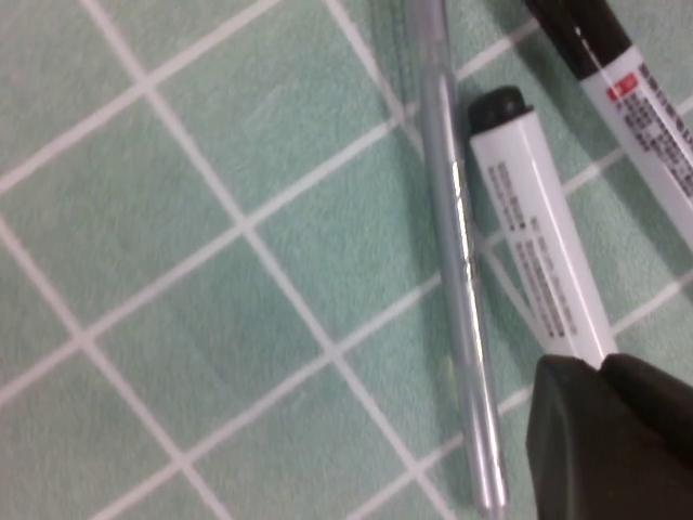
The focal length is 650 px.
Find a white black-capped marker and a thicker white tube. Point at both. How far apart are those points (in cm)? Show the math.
White black-capped marker: pixel (509, 141), depth: about 14.7 cm
Thicker white tube: pixel (629, 98), depth: about 14.8 cm
Difference across the image: about 2.8 cm
Depth difference = 14.8 - 14.7 = 0.1 cm
Straight-line distance = sqrt(difference across the image^2 + depth difference^2) = sqrt(2.8^2 + 0.1^2) = 2.8 cm
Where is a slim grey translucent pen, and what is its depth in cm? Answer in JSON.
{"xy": [427, 16], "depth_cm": 15.3}
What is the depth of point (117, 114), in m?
0.153
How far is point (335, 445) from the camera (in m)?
0.167
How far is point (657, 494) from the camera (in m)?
0.070
